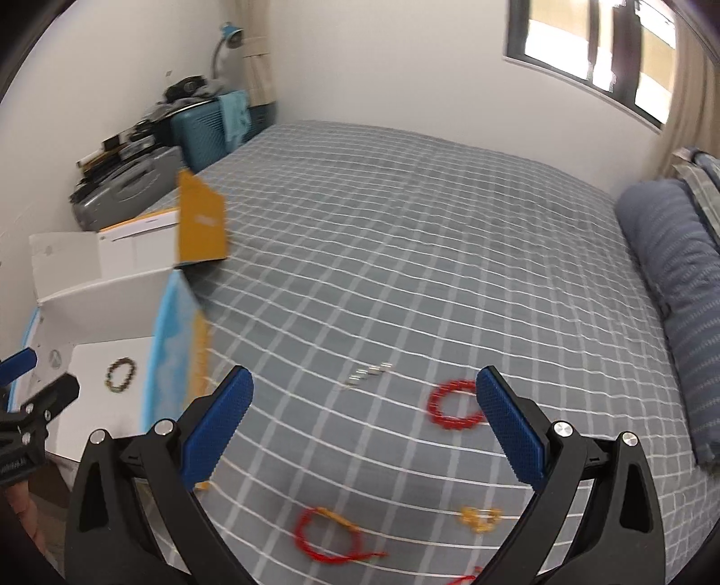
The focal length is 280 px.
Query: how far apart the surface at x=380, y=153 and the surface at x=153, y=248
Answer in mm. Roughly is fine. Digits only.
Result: 728
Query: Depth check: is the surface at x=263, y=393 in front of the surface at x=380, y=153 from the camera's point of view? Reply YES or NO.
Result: YES
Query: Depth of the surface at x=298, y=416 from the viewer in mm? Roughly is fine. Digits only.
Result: 280
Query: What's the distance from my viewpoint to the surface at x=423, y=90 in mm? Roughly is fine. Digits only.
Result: 830
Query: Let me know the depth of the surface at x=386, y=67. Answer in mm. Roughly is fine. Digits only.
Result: 807
